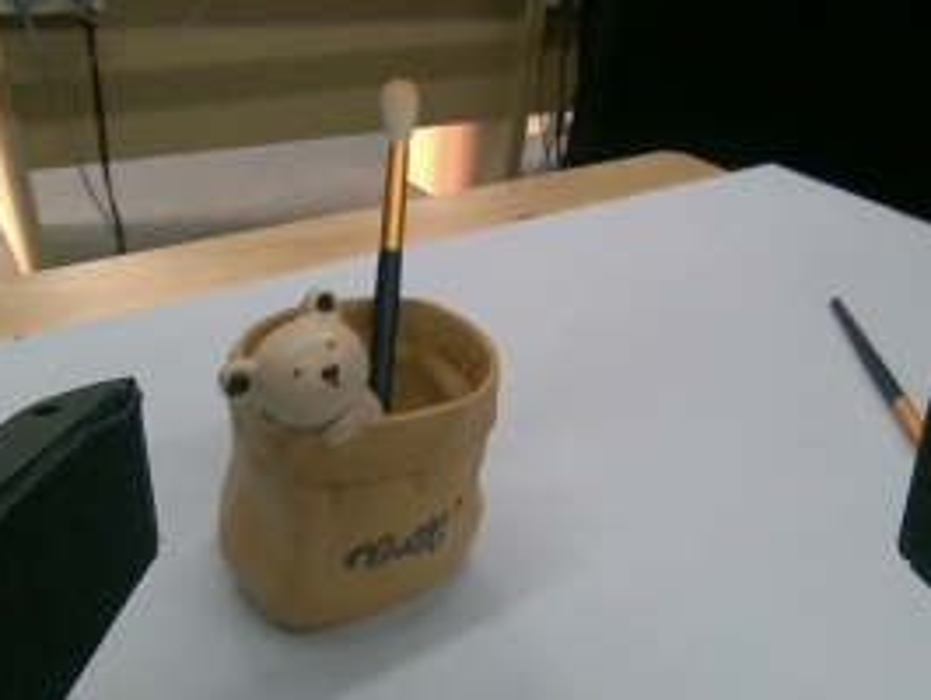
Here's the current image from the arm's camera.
**Quick check: the pot wider than 30 mm?
[A] No
[B] Yes**
B

